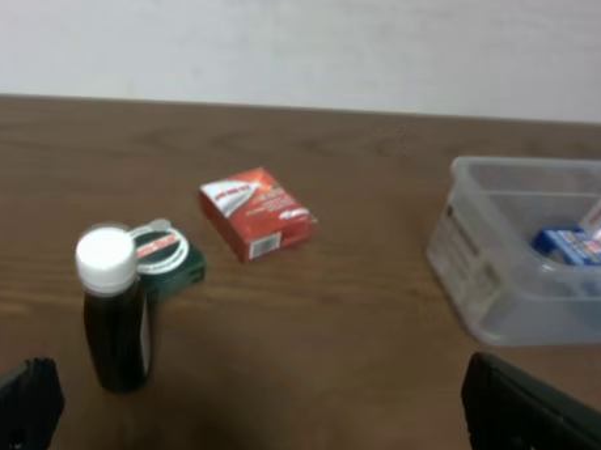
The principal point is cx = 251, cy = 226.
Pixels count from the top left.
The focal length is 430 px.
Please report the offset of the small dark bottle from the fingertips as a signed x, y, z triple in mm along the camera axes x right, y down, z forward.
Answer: (-70, 16, 127)
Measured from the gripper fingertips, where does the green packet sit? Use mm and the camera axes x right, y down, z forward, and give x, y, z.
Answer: (-60, -7, 233)
